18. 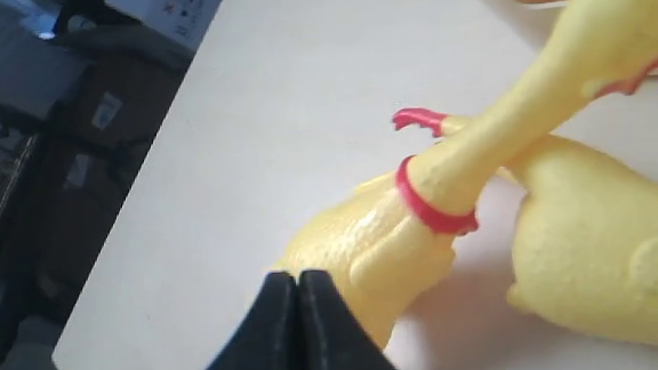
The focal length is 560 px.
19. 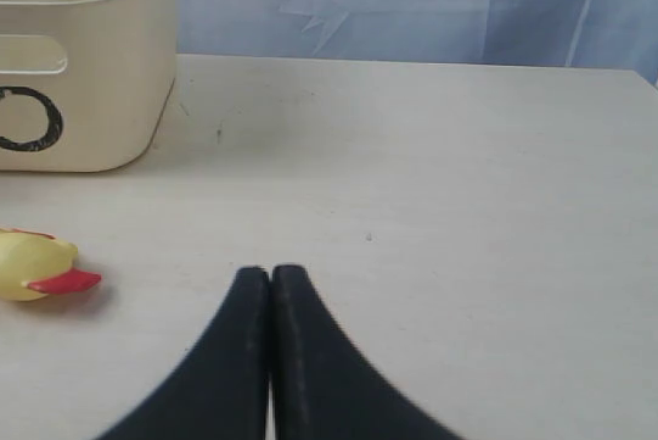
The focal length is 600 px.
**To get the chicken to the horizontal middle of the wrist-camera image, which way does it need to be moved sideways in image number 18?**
left

